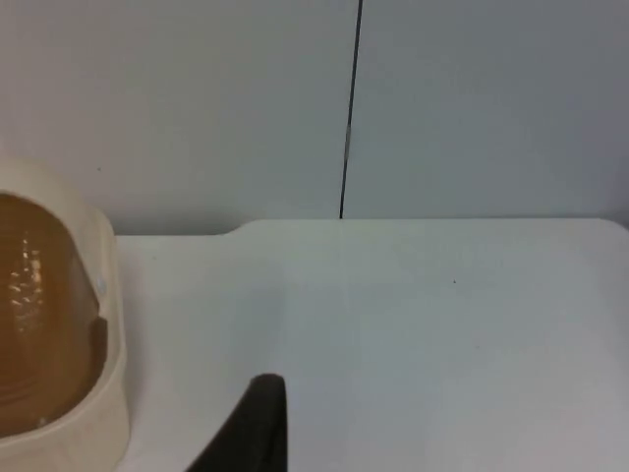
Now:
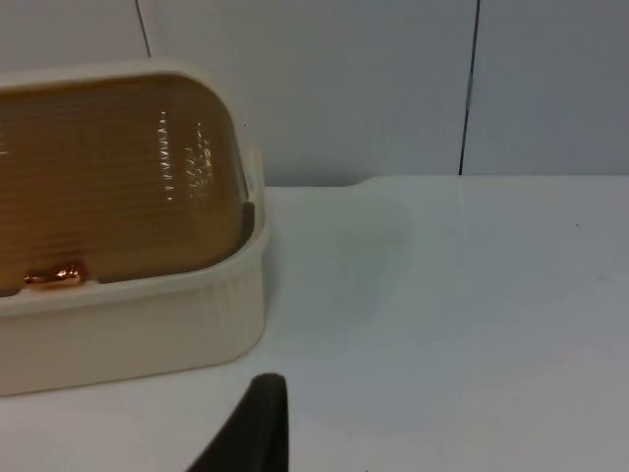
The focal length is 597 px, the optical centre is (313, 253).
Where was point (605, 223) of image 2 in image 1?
[481, 276]
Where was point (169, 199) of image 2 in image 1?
out of view
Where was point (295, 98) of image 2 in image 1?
[157, 144]
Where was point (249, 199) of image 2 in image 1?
[100, 311]
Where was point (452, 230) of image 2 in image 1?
[333, 290]
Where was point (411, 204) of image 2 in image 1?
[291, 256]
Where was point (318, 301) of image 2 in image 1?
[193, 393]
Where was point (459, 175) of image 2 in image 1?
[340, 218]
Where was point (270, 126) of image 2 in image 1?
[130, 171]
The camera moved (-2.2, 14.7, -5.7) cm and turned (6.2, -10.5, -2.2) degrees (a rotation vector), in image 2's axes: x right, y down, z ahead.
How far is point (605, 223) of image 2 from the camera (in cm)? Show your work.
In image 1: (481, 276)
Lens distortion: small
With the camera's turn undone = (481, 276) rotated by (-6.2, 10.5, 2.2) degrees = (607, 355)
Parallax in y = 355 - 223 = 132 px
Pixels from centre = 355 - 253 = 102 px
Depth = (focal length * move down - pixels from centre * move ahead) / parallax = (597 * 14.7 - 102 * (-5.7)) / 132 = (8775.9 - (-581.4)) / 132 = 9357.3 / 132 = 70.9 cm
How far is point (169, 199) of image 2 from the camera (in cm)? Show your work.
In image 1: out of view, so can't triangulate
Depth by eye: about 48.0 cm
